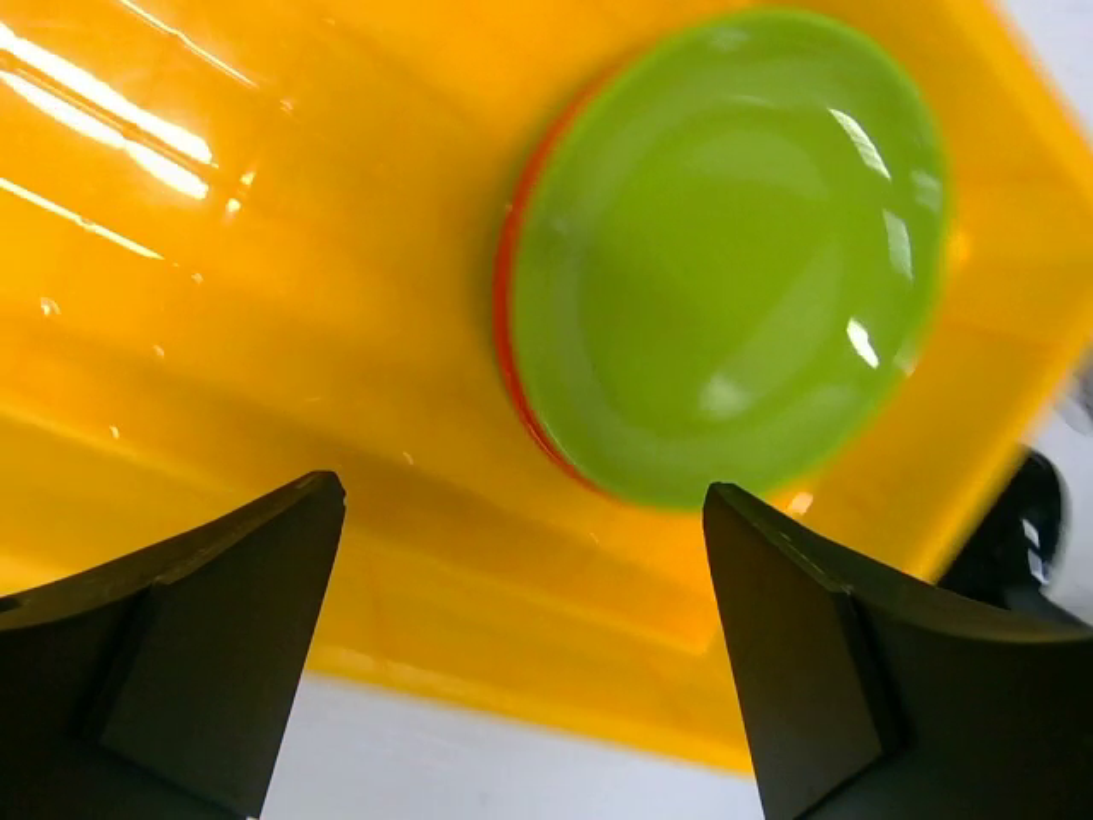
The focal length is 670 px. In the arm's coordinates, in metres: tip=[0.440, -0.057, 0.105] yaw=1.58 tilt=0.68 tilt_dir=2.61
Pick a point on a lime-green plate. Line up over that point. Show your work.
Lime-green plate: at (735, 257)
Where the gripper would land: (431, 393)
Gap right in the picture ≈ 0.097 m
Gap up in the picture ≈ 0.044 m
Picture right, in the arm's axes = (cos(yaw), sin(yaw)) = (cos(1.58), sin(1.58)) = (-0.009, 1.000)
Picture up, in the arm's axes = (-sin(yaw), cos(yaw)) = (-1.000, -0.009)
Move = gap right × picture right + gap up × picture up = 0.097 × (-0.009, 1.000) + 0.044 × (-1.000, -0.009) = (-0.045, 0.097) m
New position = tip + move = (0.440, -0.057) + (-0.045, 0.097) = (0.395, 0.040) m
Distance to move = √((-0.045)² + 0.097²) = 0.107 m
Lined up before the move (within 0.02 m)? 0.107 ≥ 0.02, so no
